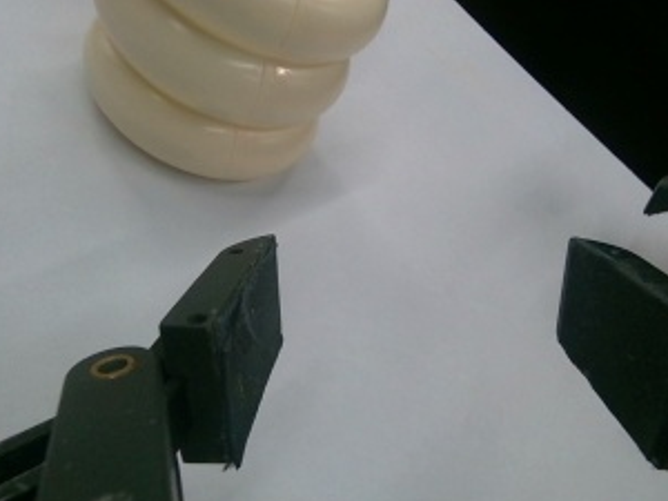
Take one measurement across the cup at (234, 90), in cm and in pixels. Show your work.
Physical size ≈ 10.3 cm
Edge pixels: (90, 90), (341, 90)
Size in pixels = 341 - 90 = 251 px
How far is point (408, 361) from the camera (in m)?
0.22
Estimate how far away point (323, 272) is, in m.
0.22
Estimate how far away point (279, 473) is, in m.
0.16
